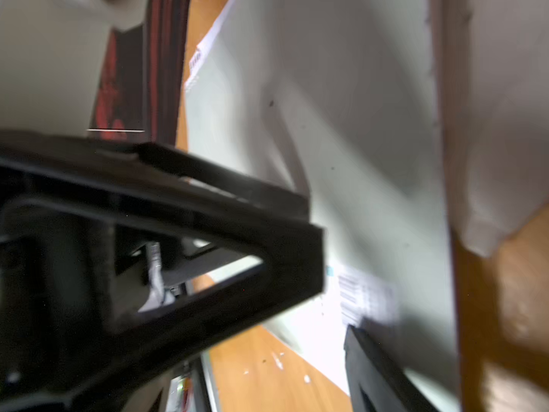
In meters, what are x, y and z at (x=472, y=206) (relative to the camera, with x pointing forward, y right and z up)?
(0.065, 0.046, 0.000)

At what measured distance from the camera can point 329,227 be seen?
108 millimetres

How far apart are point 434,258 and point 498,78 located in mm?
42

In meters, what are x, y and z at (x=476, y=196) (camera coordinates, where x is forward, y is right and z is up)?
(0.064, 0.047, 0.002)

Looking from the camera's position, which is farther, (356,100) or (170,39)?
(170,39)

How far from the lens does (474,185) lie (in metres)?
0.064

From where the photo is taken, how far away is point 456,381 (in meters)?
0.074

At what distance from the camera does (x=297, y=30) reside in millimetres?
109

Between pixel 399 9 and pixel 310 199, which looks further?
pixel 310 199

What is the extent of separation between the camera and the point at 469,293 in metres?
0.069

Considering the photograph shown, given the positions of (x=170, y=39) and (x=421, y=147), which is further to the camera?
(x=170, y=39)

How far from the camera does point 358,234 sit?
96mm

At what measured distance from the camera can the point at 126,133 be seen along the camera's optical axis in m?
0.418

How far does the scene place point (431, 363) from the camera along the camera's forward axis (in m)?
0.079

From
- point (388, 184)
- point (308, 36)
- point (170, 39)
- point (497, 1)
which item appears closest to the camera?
point (497, 1)

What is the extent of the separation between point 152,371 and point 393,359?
7.4 cm

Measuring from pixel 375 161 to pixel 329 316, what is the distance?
0.065m

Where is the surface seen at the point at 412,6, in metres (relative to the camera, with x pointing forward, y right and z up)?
(0.070, 0.036, 0.050)

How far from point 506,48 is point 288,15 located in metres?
0.085

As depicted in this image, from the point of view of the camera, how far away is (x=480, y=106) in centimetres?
6.1

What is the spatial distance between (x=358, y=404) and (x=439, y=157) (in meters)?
0.076

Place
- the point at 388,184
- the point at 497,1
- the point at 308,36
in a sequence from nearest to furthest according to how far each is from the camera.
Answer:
the point at 497,1, the point at 388,184, the point at 308,36
